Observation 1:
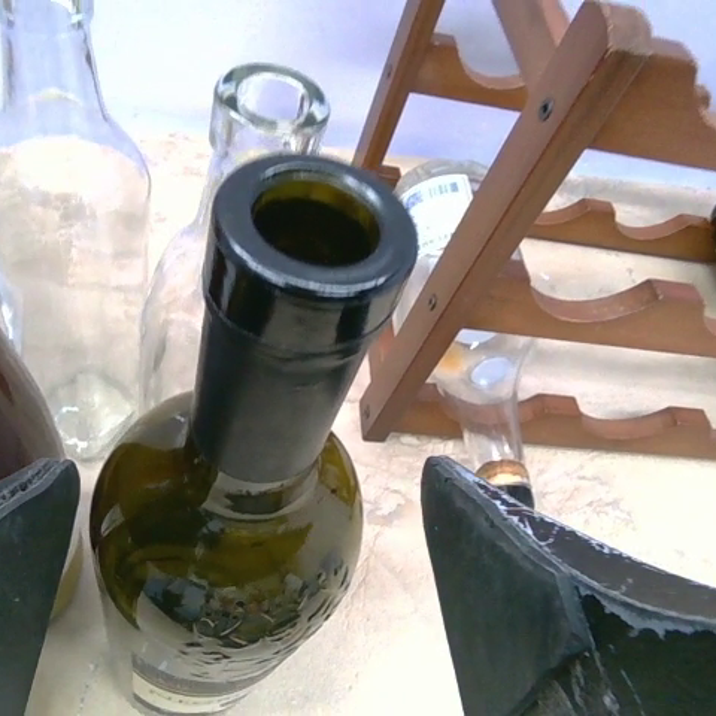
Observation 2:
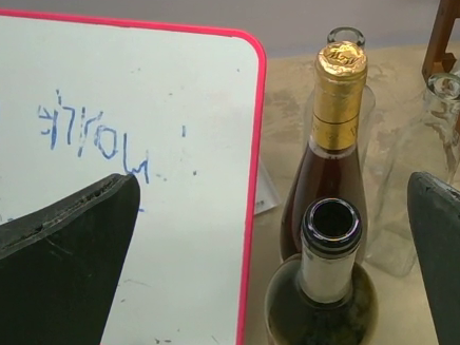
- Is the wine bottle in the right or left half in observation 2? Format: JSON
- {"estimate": "right"}
